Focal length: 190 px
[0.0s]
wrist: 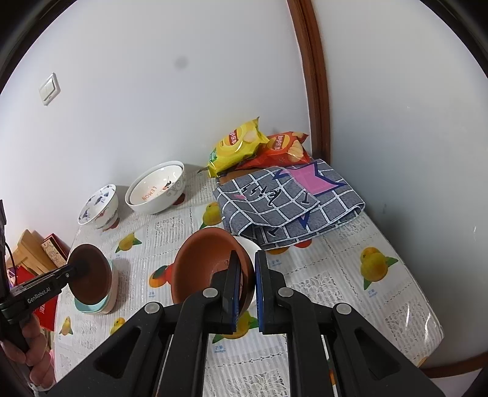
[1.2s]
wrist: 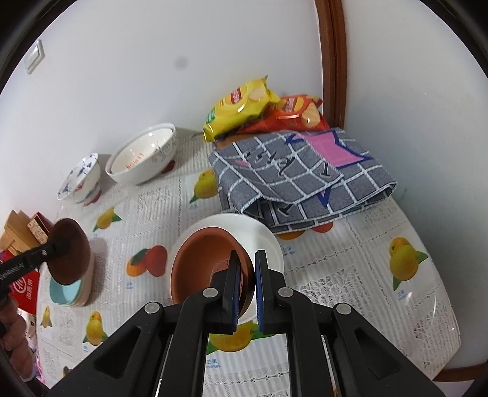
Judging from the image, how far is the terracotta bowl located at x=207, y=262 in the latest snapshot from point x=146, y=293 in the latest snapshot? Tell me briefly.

16.3 centimetres or so.

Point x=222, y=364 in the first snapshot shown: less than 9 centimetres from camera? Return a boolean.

false

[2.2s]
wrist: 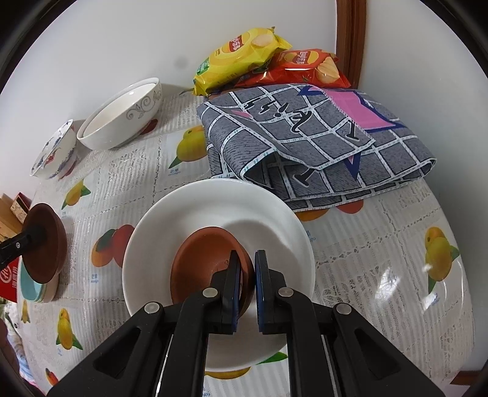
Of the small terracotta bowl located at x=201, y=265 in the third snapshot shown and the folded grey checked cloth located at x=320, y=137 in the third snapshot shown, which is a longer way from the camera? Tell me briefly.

The folded grey checked cloth.

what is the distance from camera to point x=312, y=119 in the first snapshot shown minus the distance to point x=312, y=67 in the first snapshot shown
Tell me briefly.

Around 13.4 centimetres deeper.

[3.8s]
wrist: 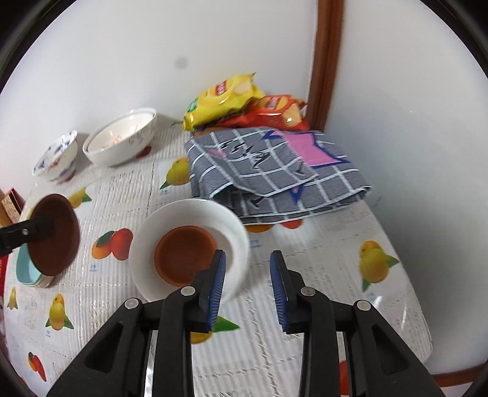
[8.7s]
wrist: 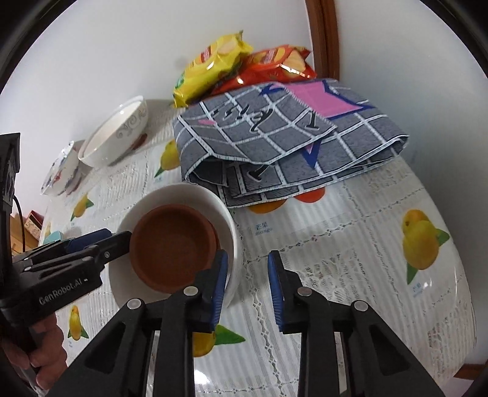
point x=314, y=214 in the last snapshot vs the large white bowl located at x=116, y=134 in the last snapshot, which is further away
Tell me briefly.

The large white bowl located at x=116, y=134 in the last snapshot is more distant.

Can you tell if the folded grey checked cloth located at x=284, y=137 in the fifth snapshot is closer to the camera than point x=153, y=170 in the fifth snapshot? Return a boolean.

true

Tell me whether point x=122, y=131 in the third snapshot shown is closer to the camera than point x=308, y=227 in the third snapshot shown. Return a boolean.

false

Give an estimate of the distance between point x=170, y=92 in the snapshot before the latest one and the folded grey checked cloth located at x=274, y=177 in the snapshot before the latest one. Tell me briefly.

That's roughly 37.2 centimetres.

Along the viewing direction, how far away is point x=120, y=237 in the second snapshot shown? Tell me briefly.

29.3 centimetres, roughly.

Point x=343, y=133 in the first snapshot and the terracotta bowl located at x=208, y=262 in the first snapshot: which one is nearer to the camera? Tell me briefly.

Pretty sure it's the terracotta bowl located at x=208, y=262 in the first snapshot.

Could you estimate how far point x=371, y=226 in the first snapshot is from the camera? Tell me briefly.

30.3 centimetres from the camera.

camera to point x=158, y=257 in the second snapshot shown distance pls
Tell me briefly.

The camera is 25.6 centimetres from point x=158, y=257 in the second snapshot shown.

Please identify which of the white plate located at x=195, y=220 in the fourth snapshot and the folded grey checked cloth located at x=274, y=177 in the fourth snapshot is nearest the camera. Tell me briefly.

Should be the white plate.

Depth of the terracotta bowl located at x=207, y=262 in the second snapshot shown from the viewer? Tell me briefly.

I'd estimate 13.7 centimetres.

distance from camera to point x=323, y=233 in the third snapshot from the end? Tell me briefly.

It's 16.0 centimetres away.

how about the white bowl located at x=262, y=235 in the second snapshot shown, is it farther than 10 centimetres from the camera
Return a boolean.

true

